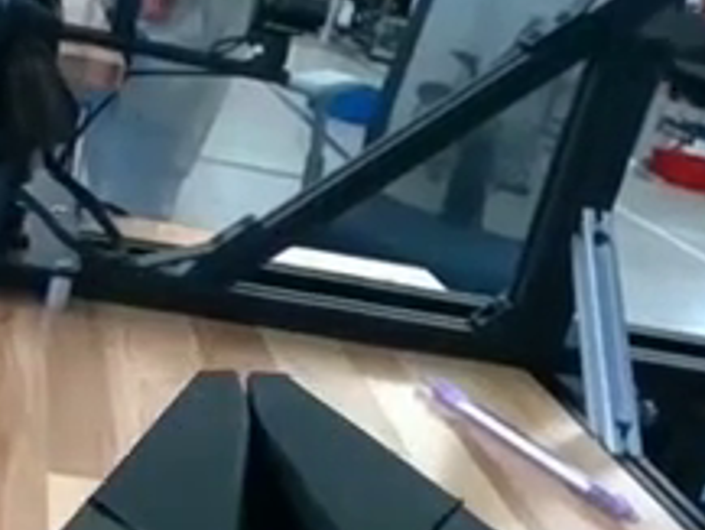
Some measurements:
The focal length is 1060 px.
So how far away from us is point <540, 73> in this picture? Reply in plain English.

Seen from the camera, point <540, 73> lies at a depth of 64.5 centimetres.

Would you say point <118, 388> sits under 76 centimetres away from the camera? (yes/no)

yes

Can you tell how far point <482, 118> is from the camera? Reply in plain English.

The z-distance from the camera to point <482, 118> is 63.7 centimetres.

